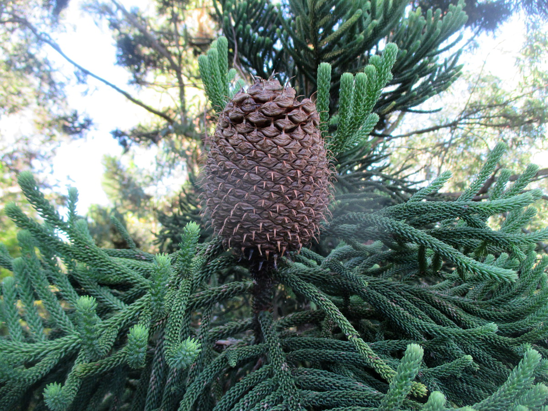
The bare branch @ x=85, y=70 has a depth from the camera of 159.5 cm.
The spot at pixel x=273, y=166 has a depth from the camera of 40.2 cm.
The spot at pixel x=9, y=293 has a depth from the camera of 41.9 cm.
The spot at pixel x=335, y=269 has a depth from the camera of 47.2 cm.
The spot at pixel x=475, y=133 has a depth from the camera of 133.1 cm.
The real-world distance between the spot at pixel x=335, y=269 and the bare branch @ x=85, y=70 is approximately 156.1 cm.
